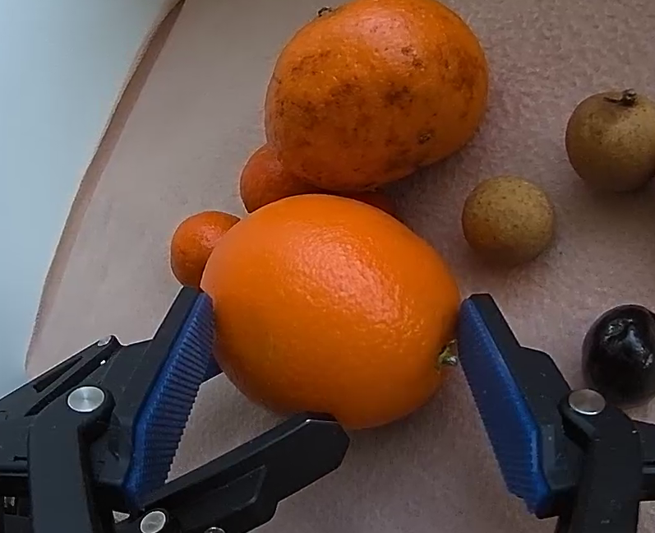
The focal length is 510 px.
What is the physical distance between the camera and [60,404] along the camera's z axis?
75 mm

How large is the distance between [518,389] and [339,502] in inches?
3.74

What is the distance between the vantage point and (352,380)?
0.113 m

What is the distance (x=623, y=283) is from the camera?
118mm

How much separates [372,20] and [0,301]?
14.60 inches

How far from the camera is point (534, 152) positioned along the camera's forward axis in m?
0.145

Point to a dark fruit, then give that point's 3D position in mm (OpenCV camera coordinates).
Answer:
(625, 351), at (65, 21, 97)

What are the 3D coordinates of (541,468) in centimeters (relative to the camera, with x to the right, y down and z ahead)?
(3.2, 3.2, 6.8)

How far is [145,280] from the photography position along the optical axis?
10.68 inches

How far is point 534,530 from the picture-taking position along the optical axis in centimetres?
11.3

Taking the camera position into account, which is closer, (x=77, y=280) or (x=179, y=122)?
(x=179, y=122)

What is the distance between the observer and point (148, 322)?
0.846ft

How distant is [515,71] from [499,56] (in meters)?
0.011

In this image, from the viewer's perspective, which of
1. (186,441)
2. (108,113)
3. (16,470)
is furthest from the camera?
(108,113)

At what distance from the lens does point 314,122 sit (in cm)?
13.1

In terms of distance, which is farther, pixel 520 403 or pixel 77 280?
pixel 77 280

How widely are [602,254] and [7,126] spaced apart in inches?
14.94

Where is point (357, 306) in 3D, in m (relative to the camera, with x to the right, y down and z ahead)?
(0.007, 0.009, 0.112)
